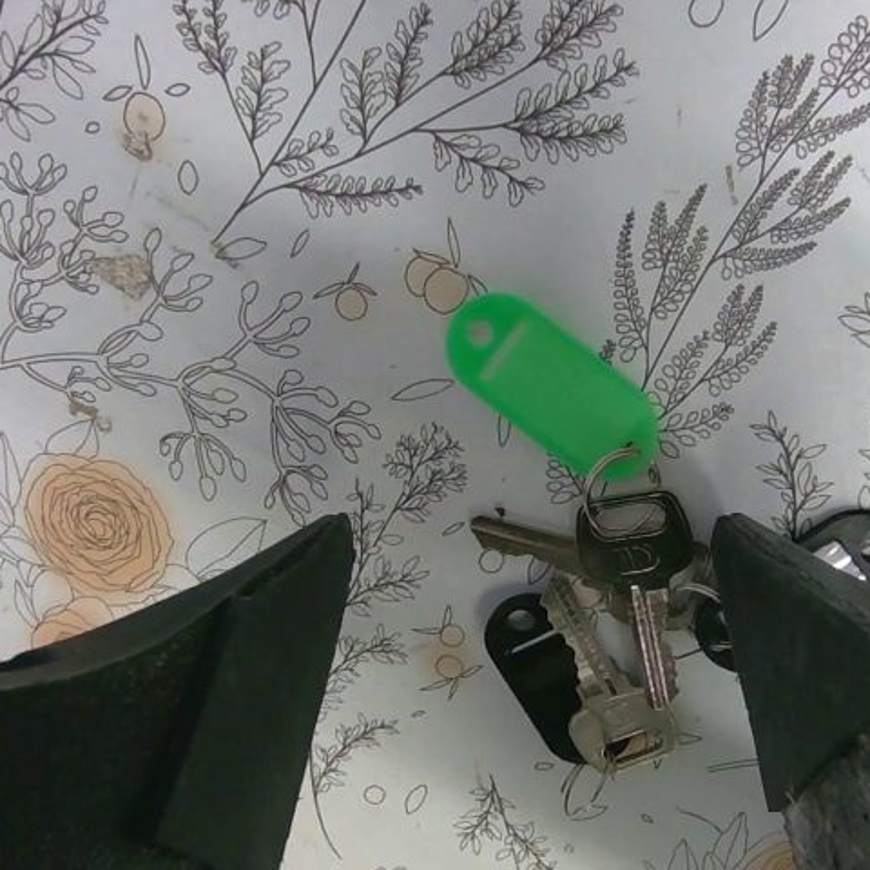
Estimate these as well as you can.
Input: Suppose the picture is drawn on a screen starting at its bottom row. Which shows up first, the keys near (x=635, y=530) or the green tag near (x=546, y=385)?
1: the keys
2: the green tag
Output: 1
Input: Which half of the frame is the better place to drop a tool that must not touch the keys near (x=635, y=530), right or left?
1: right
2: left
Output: 2
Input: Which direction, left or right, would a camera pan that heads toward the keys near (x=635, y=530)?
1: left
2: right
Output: 2
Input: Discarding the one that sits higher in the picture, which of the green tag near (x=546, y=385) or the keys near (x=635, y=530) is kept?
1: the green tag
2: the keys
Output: 2
